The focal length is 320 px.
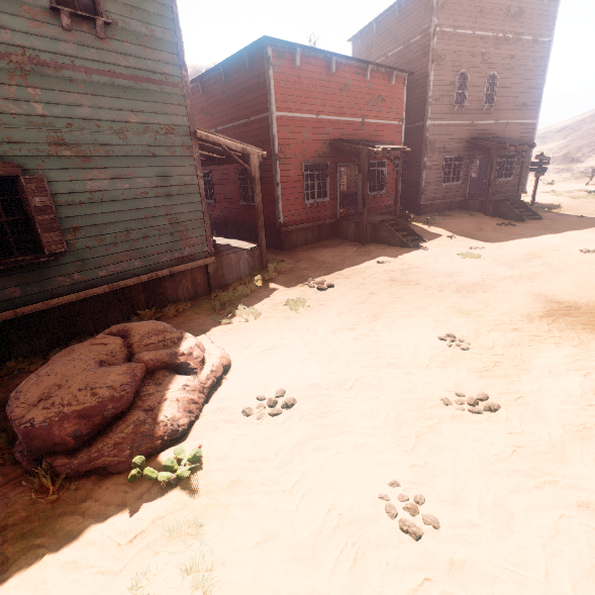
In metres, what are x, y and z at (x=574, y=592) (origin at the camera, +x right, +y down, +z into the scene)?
(1.84, 1.96, 2.18)

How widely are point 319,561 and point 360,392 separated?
2493 mm

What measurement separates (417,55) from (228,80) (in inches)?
412

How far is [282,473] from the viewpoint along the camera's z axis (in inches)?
132

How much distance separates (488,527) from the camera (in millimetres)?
2675

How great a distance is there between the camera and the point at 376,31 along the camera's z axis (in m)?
19.1

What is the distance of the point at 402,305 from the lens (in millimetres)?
7485

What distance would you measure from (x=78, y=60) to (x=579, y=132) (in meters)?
77.0

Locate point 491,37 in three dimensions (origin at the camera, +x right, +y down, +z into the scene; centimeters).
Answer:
(993, -1332, 1638)

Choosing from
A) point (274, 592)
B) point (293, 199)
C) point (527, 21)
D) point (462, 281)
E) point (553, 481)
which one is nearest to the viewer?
point (274, 592)

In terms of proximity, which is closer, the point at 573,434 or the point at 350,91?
the point at 573,434

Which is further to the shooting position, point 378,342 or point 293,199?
point 293,199

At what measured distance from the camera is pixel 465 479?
317 centimetres

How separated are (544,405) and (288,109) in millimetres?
11589

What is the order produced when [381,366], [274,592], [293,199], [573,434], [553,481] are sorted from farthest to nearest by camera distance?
[293,199] > [381,366] > [573,434] > [553,481] > [274,592]

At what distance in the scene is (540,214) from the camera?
18132 millimetres

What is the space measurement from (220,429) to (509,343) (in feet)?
16.8

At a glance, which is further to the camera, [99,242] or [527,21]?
[527,21]

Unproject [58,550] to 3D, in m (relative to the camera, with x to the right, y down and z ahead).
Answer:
(-1.97, 2.07, 2.69)

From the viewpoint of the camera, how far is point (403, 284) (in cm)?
870

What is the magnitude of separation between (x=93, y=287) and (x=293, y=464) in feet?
18.6

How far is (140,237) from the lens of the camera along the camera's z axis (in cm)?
726

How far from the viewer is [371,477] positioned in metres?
3.25
